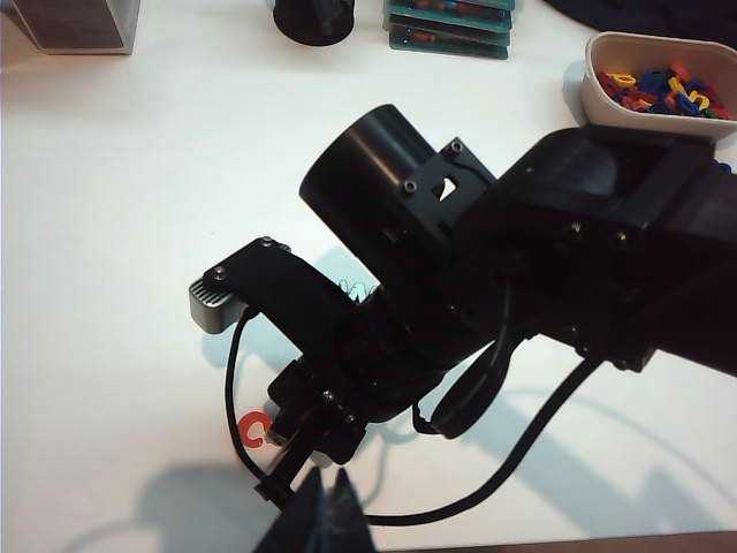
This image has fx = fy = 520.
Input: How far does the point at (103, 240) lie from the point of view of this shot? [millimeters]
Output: 417 millimeters
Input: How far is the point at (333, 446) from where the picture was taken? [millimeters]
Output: 275 millimeters
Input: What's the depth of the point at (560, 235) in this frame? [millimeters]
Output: 157 millimeters
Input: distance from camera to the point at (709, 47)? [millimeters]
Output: 548 millimeters
